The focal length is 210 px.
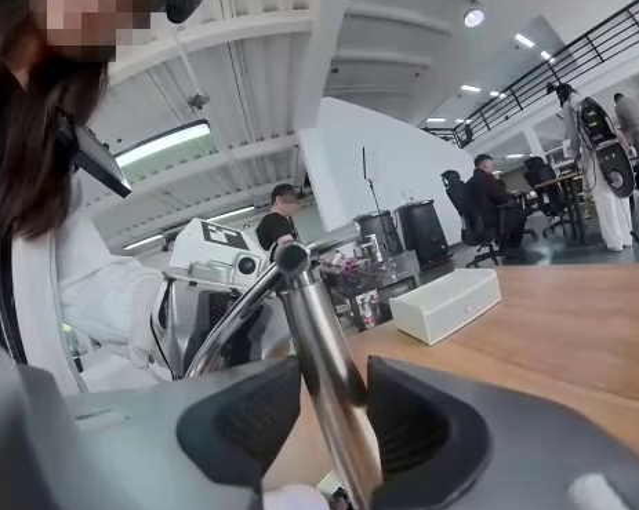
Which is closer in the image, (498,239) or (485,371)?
(485,371)

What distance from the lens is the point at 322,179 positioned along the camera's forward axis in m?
2.587

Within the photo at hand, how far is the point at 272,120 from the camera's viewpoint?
2.577 m

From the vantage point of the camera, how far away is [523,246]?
84.42 inches

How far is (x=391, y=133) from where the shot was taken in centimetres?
347.1

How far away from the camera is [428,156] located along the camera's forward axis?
3.583m

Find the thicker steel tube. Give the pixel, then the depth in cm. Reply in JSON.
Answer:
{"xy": [320, 348], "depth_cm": 9.4}

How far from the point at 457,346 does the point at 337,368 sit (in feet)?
1.228

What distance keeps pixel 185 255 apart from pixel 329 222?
2449 mm

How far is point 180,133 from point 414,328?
2.507 metres

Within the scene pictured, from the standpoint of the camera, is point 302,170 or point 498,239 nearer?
point 498,239

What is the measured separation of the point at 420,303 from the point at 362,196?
2934 mm

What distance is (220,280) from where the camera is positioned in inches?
7.08

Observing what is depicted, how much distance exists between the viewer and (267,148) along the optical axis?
3006mm

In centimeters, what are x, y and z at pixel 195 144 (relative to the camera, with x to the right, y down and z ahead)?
(-177.5, -156.2, 255.2)

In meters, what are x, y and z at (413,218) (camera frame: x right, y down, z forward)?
(1.448, -0.574, 3.013)

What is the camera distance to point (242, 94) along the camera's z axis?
1.933 metres

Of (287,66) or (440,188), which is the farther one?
(440,188)
